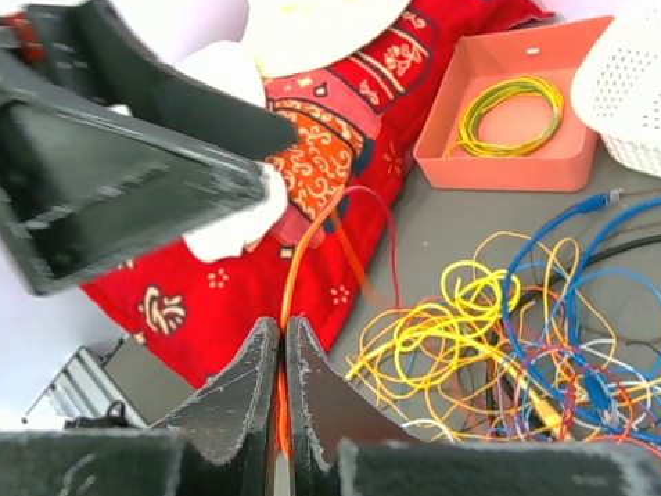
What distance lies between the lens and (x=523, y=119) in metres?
0.676

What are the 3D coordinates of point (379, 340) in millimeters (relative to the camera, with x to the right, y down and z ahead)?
(53, 102, 601)

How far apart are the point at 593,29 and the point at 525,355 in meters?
0.387

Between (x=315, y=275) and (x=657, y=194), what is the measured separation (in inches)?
13.98

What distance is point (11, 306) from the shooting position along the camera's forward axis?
2.462 feet

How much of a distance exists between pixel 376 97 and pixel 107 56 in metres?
0.431

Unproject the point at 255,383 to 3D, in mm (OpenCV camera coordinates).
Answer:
(-13, 24, 95)

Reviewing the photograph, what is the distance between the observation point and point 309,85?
2.137ft

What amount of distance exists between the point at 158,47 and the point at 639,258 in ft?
2.212

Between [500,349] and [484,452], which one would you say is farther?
[500,349]

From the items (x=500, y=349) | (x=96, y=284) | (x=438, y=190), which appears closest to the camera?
(x=500, y=349)

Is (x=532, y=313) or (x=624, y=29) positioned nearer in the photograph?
(x=532, y=313)

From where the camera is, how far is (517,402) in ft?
1.610

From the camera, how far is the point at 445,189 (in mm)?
674

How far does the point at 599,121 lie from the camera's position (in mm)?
521

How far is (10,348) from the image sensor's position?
76.7 centimetres

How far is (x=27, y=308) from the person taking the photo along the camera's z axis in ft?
2.512

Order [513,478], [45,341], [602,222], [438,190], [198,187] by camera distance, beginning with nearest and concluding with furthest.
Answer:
[513,478] → [198,187] → [602,222] → [438,190] → [45,341]

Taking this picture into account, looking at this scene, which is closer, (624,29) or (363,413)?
(363,413)

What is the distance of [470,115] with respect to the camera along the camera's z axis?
703 mm

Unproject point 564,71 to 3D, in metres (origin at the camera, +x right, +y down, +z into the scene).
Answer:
(0.288, -0.218, 0.686)

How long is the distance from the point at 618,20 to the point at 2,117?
1.993 ft

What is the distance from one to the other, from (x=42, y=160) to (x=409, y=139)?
0.553 m
